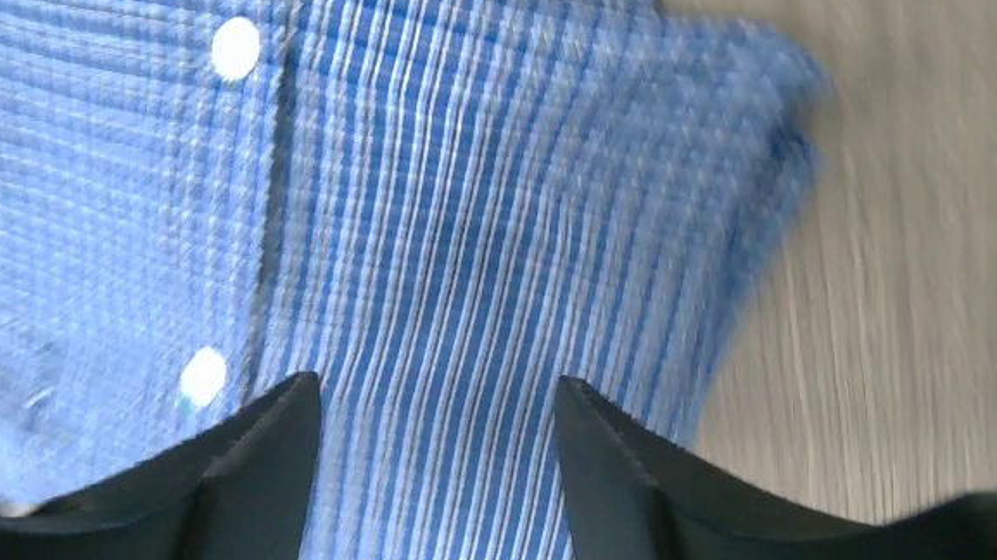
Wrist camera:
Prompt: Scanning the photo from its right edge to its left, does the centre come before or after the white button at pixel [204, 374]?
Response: before

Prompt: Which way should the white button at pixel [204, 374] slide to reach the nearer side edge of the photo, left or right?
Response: left

